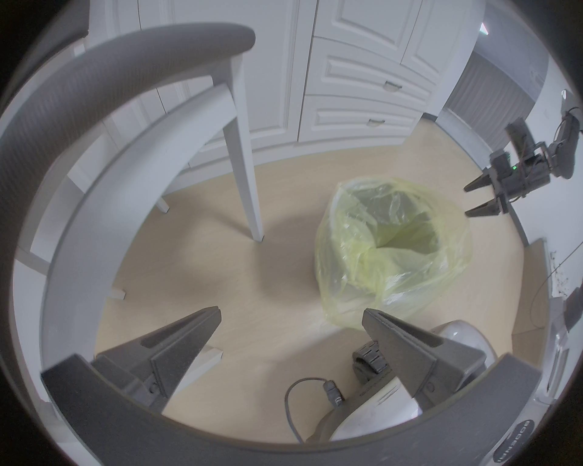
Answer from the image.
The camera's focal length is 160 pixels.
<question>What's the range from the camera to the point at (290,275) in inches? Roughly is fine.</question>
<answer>17in</answer>
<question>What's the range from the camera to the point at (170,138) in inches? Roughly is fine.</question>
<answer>3in</answer>
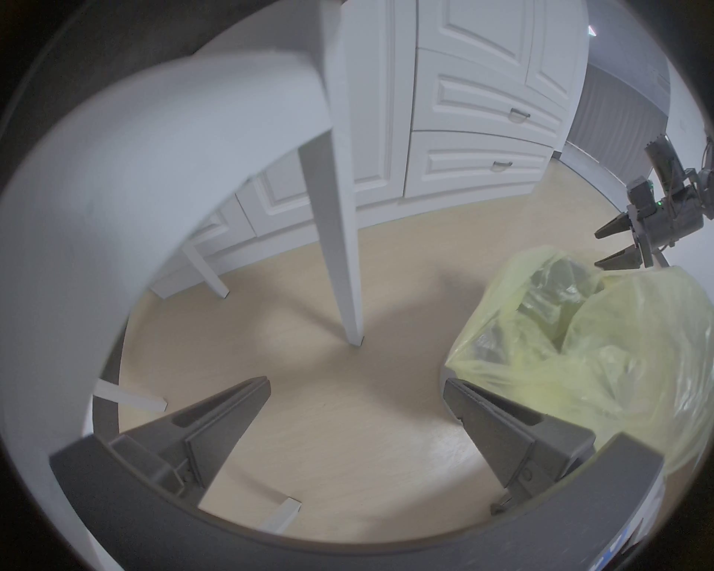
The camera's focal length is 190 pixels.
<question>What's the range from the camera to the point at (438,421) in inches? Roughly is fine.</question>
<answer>11in</answer>
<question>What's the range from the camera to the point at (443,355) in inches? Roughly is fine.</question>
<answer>14in</answer>
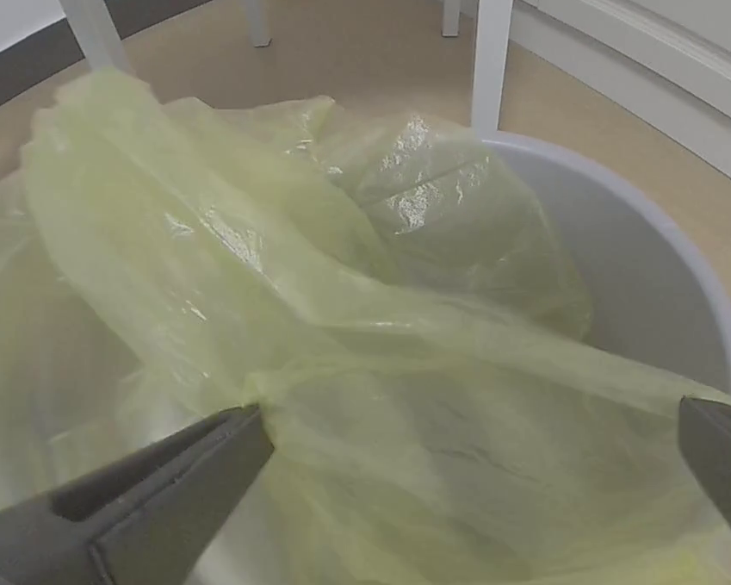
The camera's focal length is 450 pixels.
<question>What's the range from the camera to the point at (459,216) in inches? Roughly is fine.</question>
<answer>8in</answer>
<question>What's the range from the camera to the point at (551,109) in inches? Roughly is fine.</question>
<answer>21in</answer>
